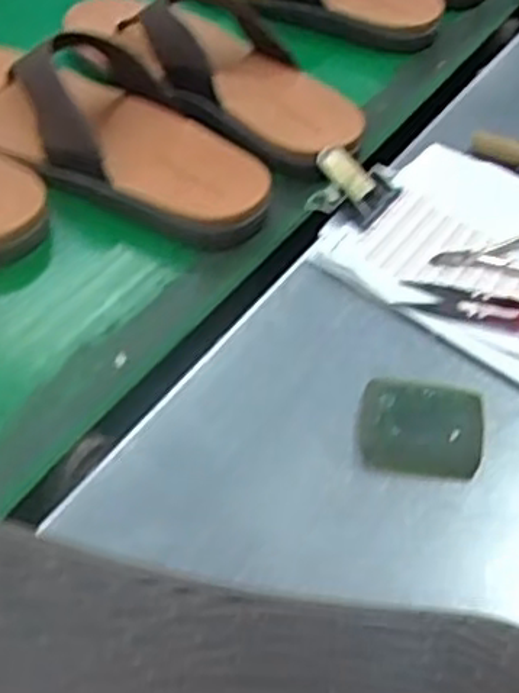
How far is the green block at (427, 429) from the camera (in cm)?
48.4
